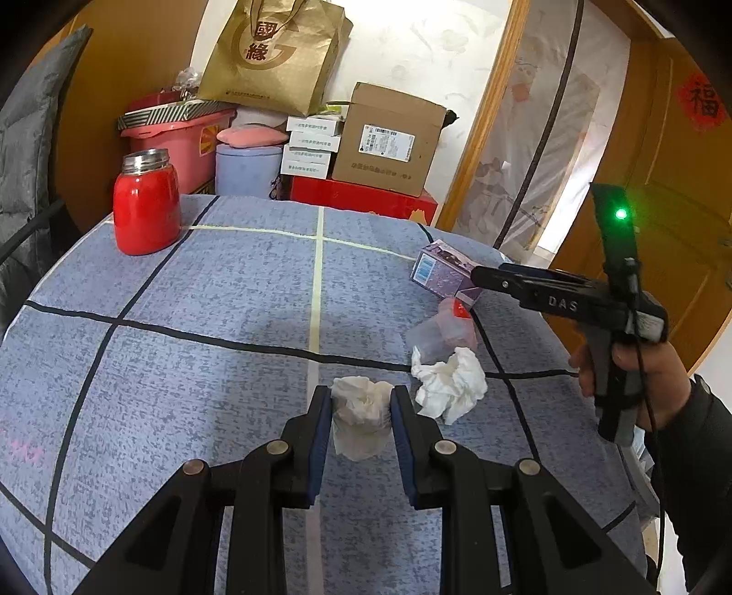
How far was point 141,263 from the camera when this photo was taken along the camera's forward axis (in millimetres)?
205

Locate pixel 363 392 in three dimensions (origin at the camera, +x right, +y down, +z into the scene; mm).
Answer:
(0, 32, 120)

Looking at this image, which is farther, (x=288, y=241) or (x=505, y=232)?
(x=505, y=232)

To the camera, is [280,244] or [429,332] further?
[280,244]

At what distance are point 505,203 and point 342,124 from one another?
2.970ft

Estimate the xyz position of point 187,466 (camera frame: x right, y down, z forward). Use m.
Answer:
(-0.052, 0.043, 0.063)

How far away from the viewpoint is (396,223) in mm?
400

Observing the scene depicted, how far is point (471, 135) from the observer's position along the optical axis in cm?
69.1

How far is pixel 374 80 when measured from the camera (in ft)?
1.94

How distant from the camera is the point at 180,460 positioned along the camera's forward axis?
0.11 metres

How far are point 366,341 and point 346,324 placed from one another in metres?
0.02

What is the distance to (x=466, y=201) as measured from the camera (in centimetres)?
111.7

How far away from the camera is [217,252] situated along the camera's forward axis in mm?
243

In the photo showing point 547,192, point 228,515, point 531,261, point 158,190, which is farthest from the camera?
point 531,261

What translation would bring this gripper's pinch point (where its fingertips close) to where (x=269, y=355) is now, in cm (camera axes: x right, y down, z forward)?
(-6.0, -1.2, 4.3)

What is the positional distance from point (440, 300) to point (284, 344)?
163 mm

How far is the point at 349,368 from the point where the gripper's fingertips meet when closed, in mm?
54

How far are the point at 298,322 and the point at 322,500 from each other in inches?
4.90

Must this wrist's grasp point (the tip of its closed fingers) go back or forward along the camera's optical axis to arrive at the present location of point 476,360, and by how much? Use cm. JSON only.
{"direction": "forward", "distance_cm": 3.1}

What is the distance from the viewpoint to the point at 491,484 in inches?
2.54

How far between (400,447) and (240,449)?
0.09 m

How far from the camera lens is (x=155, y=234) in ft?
0.70

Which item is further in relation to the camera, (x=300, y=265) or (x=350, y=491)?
(x=300, y=265)

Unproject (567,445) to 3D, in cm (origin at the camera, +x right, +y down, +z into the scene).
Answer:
(16.7, 10.2, 16.8)

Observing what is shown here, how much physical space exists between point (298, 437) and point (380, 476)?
74 millimetres

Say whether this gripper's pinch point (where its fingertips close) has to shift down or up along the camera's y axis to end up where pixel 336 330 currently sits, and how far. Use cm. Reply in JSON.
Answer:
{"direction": "up", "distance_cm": 2.7}

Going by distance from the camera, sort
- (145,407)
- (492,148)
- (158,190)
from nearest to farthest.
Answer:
(145,407) → (158,190) → (492,148)
